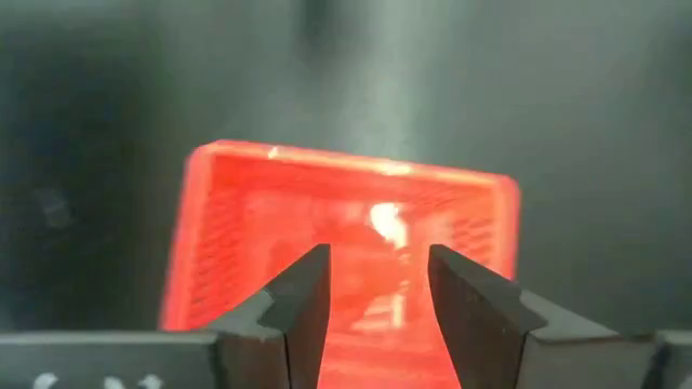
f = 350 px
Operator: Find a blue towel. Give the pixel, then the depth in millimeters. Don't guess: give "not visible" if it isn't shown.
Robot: not visible
Operator: Would you say the red basket located at (x=346, y=204) is less than 80 mm from the gripper's fingertips? Don't guess: give "not visible" if it isn't shown.
Robot: no
